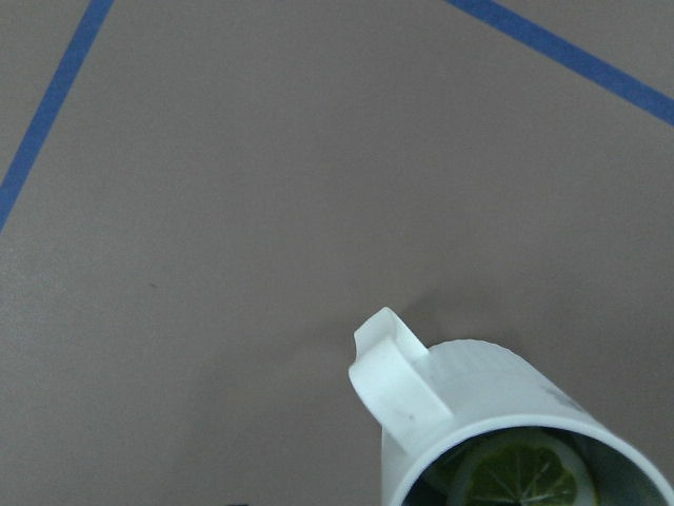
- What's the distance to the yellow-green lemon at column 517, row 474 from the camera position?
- 7.0 inches.
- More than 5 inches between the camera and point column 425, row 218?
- Yes.
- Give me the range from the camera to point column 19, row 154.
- 9.2 inches.
